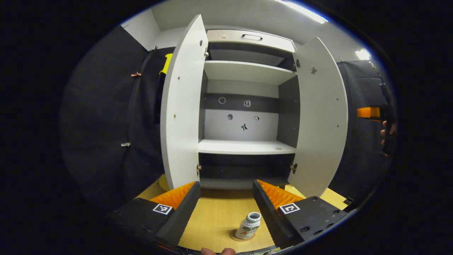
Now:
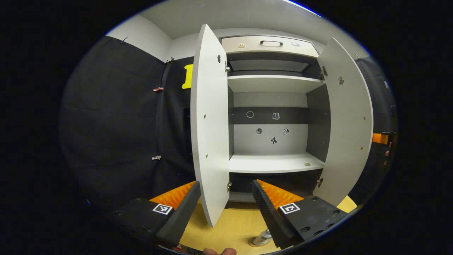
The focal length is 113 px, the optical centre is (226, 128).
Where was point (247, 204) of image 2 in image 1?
[220, 192]
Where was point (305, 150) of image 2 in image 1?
[276, 139]
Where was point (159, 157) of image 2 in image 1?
[128, 144]
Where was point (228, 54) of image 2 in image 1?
[210, 42]
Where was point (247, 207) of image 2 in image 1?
[221, 196]
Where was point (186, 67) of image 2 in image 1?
[167, 55]
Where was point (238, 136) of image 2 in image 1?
[209, 120]
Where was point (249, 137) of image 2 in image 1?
[219, 123]
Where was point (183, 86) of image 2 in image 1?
[160, 72]
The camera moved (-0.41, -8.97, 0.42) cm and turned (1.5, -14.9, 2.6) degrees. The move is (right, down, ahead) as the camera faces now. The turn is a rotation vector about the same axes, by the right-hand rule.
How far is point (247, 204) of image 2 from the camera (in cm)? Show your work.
Same point in image 1: (220, 192)
Lens distortion: too large to triangulate
Depth by eye ≈ 55.7 cm
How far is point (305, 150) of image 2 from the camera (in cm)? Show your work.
Same point in image 1: (276, 139)
Lens distortion: too large to triangulate
Depth by eye ≈ 64.1 cm
